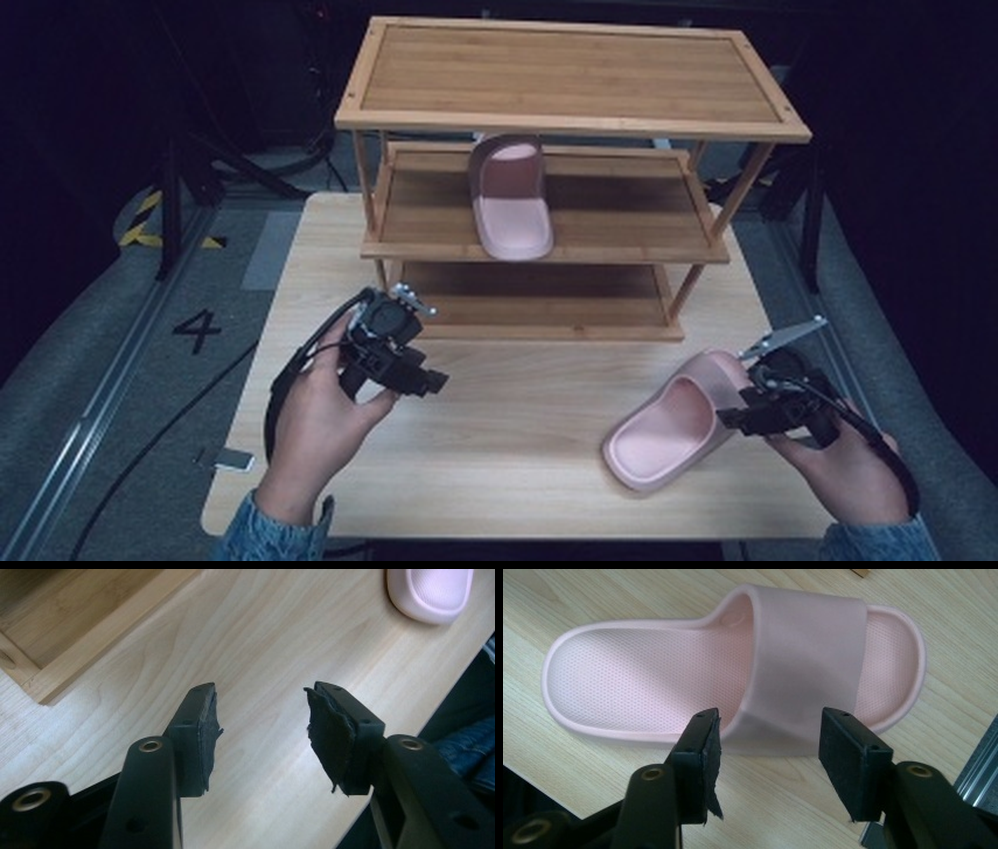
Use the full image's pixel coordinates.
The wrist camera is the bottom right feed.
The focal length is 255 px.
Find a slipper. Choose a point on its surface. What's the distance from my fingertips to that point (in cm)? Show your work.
Where the fingertips would meet: pixel (770, 723), depth ≈ 11.2 cm
Slipper: pixel (677, 679), depth ≈ 16.7 cm
Forward = object depth − fingertip depth = 16.7 − 11.2 = 5.5 cm
Right of the fingertips ≈ -5.7 cm
Down from the fingertips ≈ -2.6 cm
Distance = √(forward² + right² + down²) = √(5.5² + (-5.7)² + (-2.6)²) = 8.3 cm
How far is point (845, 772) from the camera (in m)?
0.083
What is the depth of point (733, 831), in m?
0.189
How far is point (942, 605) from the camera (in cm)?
20.9
